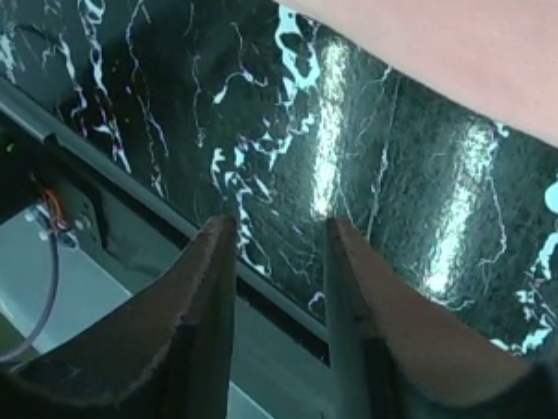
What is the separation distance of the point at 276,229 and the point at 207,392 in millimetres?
301

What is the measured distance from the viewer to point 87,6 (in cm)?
41.3

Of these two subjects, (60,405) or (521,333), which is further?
(521,333)

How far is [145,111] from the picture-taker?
438 mm

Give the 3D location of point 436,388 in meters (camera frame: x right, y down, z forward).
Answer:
(0.014, 0.016, 0.065)

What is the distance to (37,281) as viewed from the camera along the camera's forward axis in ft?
2.819

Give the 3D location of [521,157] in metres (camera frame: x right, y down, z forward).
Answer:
(0.087, -0.019, 0.258)

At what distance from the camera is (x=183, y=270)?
0.369 feet

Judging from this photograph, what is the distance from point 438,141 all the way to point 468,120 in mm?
19

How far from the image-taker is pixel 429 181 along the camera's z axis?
0.981 ft

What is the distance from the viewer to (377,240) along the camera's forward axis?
34.8 centimetres

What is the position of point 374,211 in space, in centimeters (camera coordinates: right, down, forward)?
(4.4, 0.0, 33.7)

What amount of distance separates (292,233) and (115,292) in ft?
1.035

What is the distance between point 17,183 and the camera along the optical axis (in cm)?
59.0

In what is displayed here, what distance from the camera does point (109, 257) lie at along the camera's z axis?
0.614m

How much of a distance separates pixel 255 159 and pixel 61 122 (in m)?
0.219

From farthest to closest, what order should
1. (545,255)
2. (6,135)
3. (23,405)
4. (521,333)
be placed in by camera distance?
1. (6,135)
2. (521,333)
3. (545,255)
4. (23,405)

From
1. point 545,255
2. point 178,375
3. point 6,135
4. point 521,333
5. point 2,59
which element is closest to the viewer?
point 178,375

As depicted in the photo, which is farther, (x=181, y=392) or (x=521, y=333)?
(x=521, y=333)

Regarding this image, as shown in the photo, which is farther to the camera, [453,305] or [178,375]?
[453,305]

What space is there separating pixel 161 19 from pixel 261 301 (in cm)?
19.9

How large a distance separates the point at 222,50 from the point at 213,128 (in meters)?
0.057

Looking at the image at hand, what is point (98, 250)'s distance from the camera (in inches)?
24.45
